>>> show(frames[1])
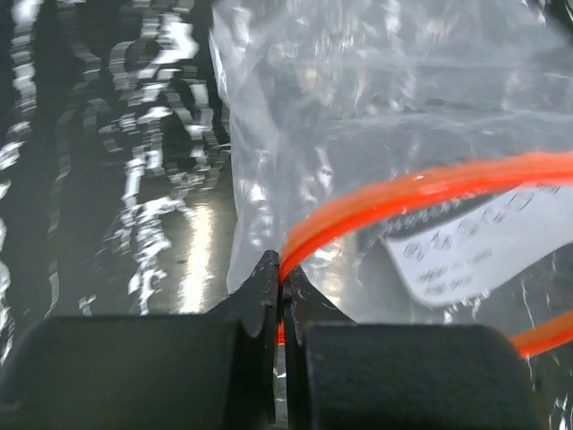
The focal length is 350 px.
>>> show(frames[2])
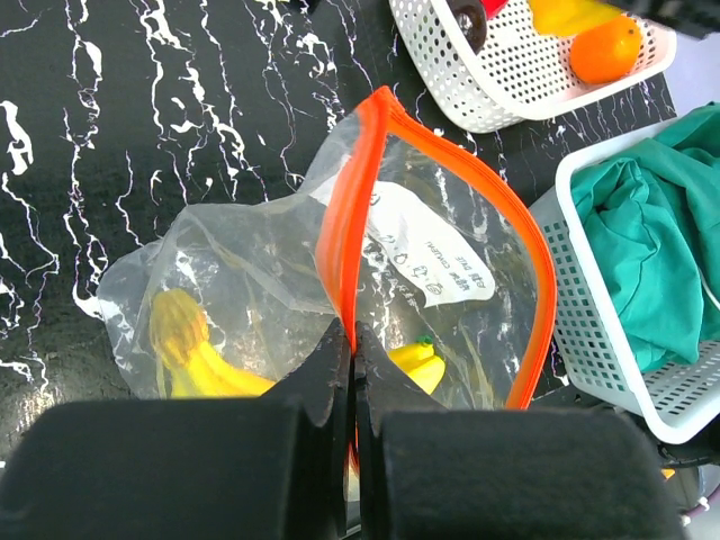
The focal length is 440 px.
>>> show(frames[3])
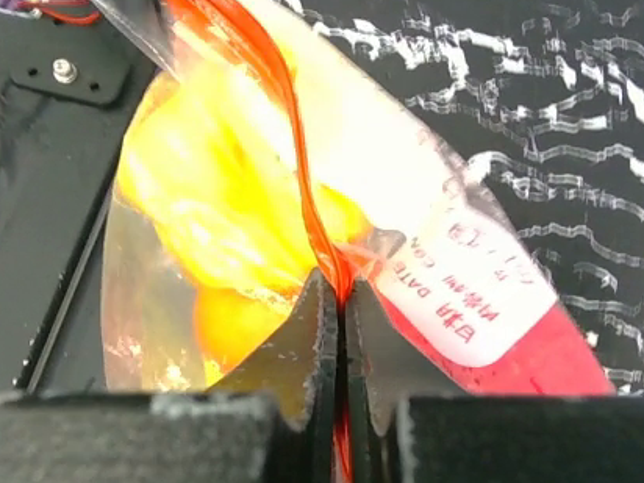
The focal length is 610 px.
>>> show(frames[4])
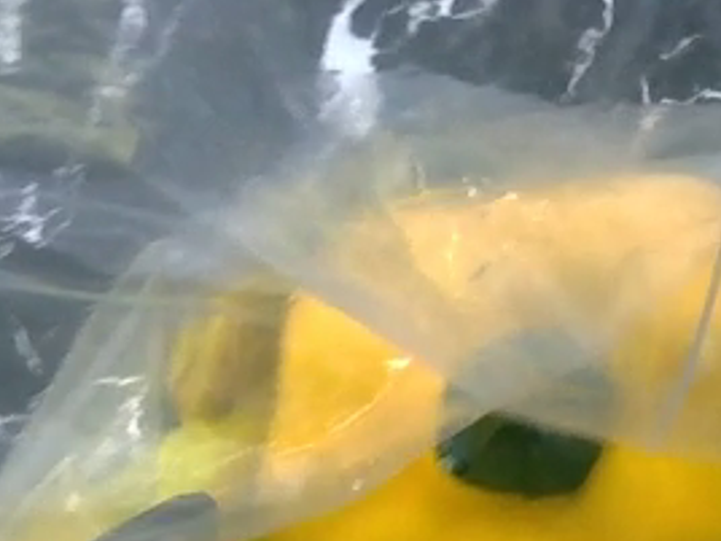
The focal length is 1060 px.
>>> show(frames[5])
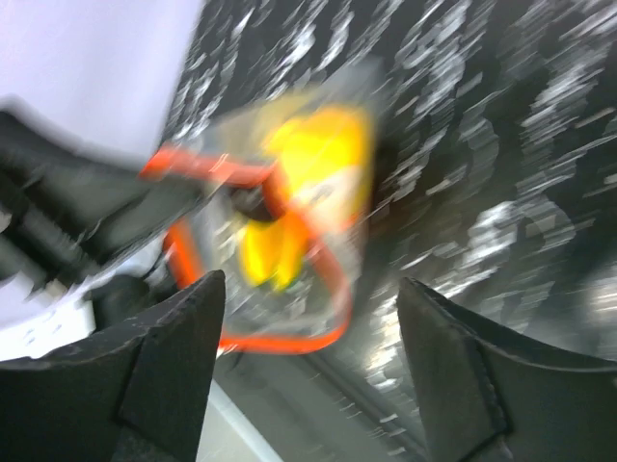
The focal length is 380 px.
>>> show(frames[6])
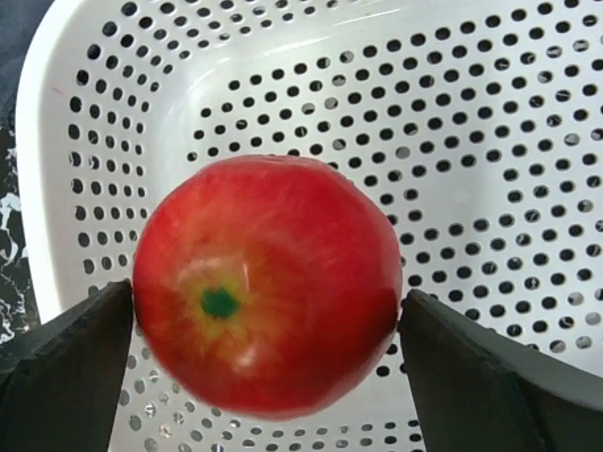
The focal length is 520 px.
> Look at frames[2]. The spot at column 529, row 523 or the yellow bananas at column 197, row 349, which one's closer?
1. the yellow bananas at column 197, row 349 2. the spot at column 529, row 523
2
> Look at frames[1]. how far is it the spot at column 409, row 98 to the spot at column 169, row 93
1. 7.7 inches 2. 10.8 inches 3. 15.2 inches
1
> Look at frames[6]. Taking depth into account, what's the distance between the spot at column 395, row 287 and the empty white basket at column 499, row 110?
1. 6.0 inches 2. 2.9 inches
1
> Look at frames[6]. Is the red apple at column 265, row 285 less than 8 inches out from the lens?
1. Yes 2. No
1
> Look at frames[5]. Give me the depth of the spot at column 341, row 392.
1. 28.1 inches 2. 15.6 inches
2
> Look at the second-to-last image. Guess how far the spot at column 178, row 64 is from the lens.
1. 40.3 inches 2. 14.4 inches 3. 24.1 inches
3
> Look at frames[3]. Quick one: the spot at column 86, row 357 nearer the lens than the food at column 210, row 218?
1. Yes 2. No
2
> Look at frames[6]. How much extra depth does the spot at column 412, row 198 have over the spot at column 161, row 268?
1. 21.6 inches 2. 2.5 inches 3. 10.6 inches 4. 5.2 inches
4
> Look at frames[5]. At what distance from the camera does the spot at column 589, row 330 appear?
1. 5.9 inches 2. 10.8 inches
2
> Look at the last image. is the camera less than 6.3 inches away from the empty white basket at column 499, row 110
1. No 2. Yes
1
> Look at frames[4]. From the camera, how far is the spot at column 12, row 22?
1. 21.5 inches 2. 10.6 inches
2
